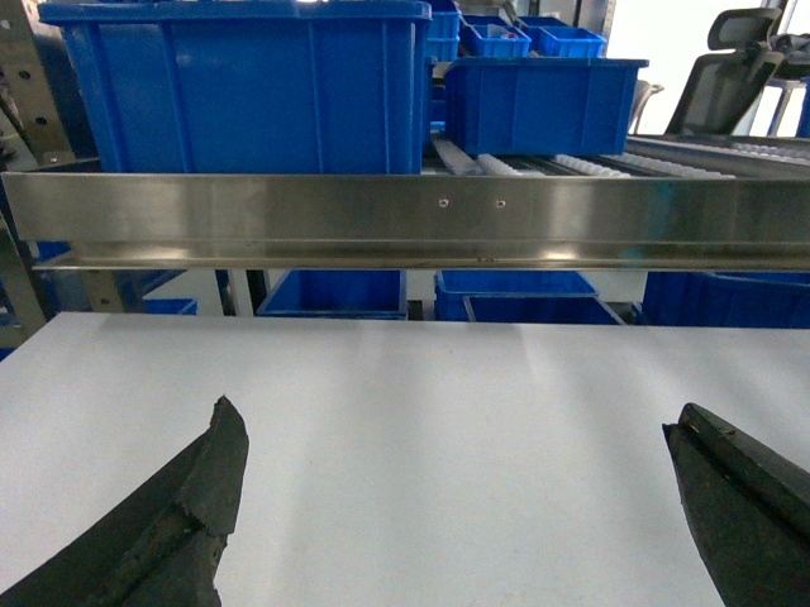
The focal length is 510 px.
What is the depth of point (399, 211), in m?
0.520
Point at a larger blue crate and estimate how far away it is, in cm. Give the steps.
Location: (242, 82)
Edges: (80, 87), (422, 87)
Span in the image = 422 - 80 = 342 px
True span ≈ 32.9 cm
Depth = focal length × true span / span in the image = 510 × 32.9 / 342 = 49.1 cm
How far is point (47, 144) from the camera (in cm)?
60.8
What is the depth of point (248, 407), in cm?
48.5
